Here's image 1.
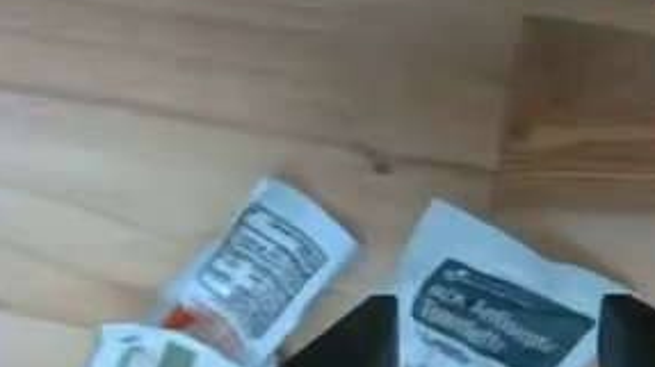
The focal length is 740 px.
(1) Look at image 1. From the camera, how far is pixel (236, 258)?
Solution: 168 millimeters or so.
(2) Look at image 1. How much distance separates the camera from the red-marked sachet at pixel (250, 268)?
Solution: Maybe 167 millimeters.
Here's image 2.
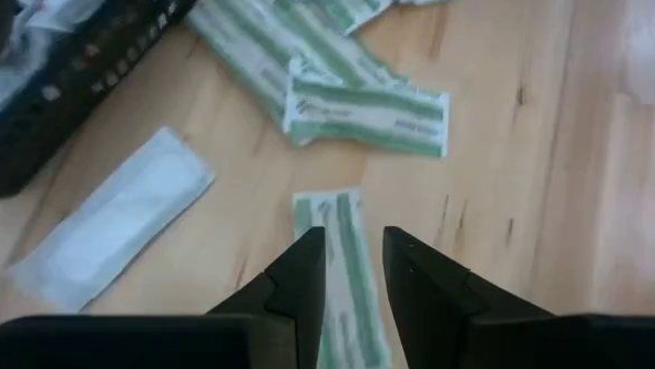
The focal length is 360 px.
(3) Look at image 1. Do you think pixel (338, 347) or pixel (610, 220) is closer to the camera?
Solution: It's pixel (338, 347).
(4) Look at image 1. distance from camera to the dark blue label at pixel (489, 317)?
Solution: Its depth is about 156 millimeters.
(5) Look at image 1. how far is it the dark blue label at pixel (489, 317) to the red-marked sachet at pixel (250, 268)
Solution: It's about 54 millimeters.
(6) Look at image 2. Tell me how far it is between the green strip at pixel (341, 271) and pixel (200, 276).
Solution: Looks like 62 millimeters.
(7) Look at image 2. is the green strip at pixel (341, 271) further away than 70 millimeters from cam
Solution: yep
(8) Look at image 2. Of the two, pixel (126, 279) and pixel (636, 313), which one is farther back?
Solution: Probably pixel (636, 313).
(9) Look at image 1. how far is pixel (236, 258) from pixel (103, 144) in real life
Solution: About 38 millimeters.
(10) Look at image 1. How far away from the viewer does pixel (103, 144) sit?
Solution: I'd say 172 millimeters.
